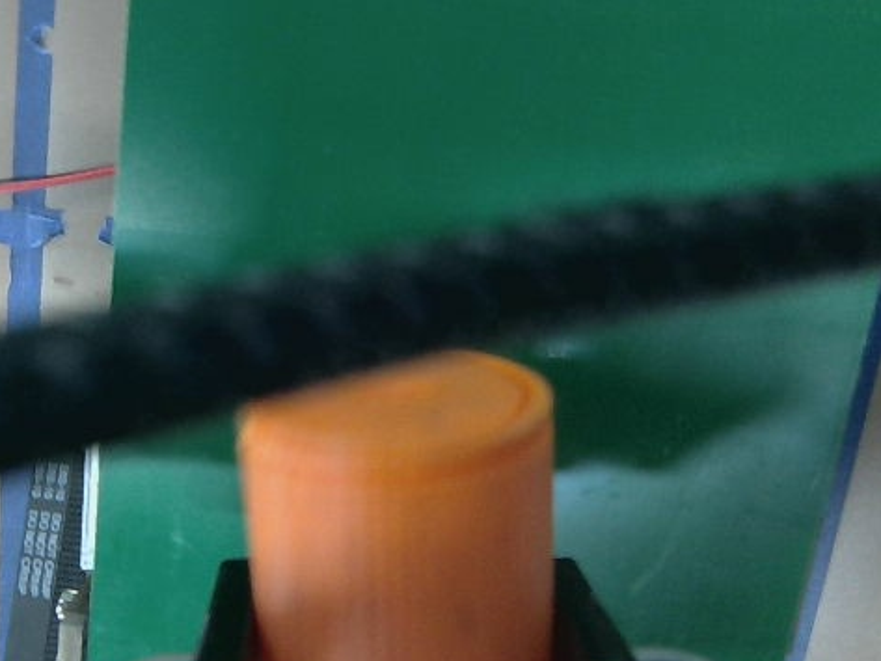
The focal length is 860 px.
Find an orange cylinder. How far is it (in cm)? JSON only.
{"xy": [399, 481], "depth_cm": 12.8}
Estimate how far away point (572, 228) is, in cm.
16.8
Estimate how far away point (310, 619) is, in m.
0.13
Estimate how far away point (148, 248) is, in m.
0.18
